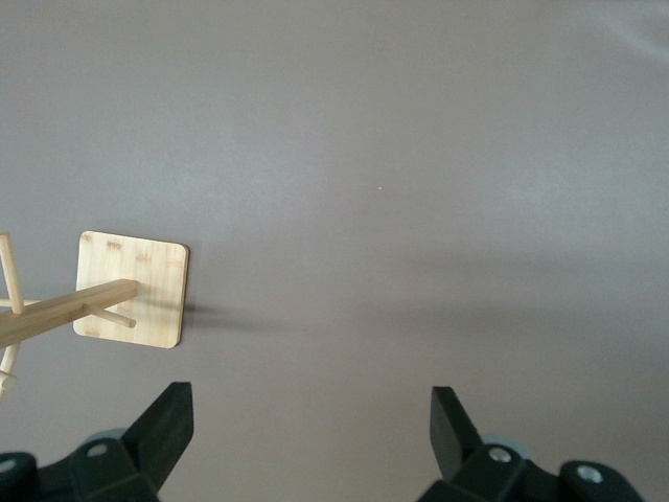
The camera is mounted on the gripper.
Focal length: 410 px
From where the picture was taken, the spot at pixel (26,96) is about 590 millimetres away.
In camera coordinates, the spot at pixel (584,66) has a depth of 572 millimetres.
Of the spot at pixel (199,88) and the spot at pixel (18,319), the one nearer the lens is the spot at pixel (18,319).
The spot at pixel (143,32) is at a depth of 579 millimetres.
